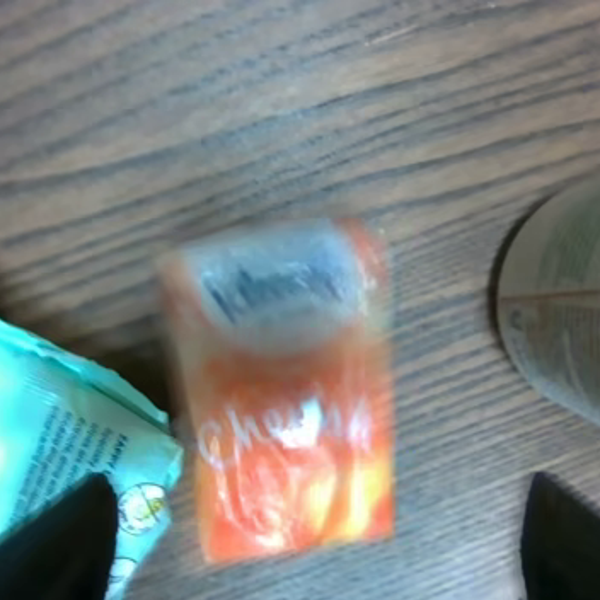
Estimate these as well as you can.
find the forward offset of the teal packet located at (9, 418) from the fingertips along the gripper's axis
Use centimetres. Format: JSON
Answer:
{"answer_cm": 2.4}
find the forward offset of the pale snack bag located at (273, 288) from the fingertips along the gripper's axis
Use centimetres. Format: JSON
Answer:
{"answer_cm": 4.1}
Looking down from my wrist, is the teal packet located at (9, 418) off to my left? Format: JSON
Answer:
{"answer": true}
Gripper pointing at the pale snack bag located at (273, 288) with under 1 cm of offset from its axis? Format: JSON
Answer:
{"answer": false}
